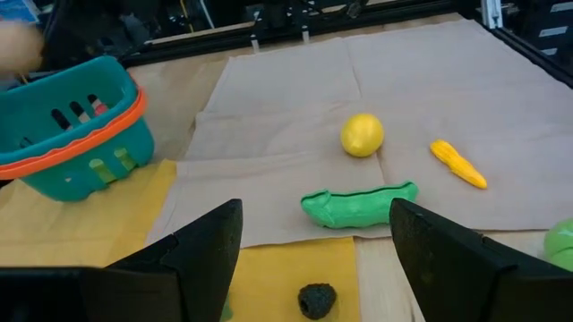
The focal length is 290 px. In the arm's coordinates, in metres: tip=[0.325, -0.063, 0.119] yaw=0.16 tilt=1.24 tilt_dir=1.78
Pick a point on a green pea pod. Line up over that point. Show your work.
Green pea pod: pixel (356, 208)
Spot straight below the gripper: below the image
Gap right in the image ≈ 0.029 m
Gap up in the image ≈ 0.084 m
Image right, in the arm's axes = (cos(yaw), sin(yaw)) = (cos(0.16), sin(0.16)) = (0.987, 0.159)
Image up, in the arm's axes = (-sin(yaw), cos(yaw)) = (-0.159, 0.987)
Move = gap right · image right + gap up · image up = 0.029 · (0.987, 0.159) + 0.084 · (-0.159, 0.987) = (0.015, 0.088) m
Target = tip + move = (0.325, -0.063) + (0.015, 0.088) = (0.340, 0.025) m
Length of the move = √(0.015² + 0.088²) = 0.089 m
Already lined up (within 0.02 m)? 0.089 ≥ 0.02, so no
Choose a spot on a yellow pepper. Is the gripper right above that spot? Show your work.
Yellow pepper: pixel (442, 148)
Spot straight below the gripper: below the image
Gap right in the image ≈ 0.127 m
Gap up in the image ≈ 0.157 m
Image right, in the arm's axes = (cos(yaw), sin(yaw)) = (cos(0.16), sin(0.16)) = (0.987, 0.159)
Image up, in the arm's axes = (-sin(yaw), cos(yaw)) = (-0.159, 0.987)
Move = gap right · image right + gap up · image up = 0.127 · (0.987, 0.159) + 0.157 · (-0.159, 0.987) = (0.100, 0.175) m
Target = tip + move = (0.325, -0.063) + (0.100, 0.175) = (0.425, 0.112) m
Length of the move = √(0.100² + 0.175²) = 0.202 m
Lined up (within 0.02 m)? 0.202 ≥ 0.02, so no
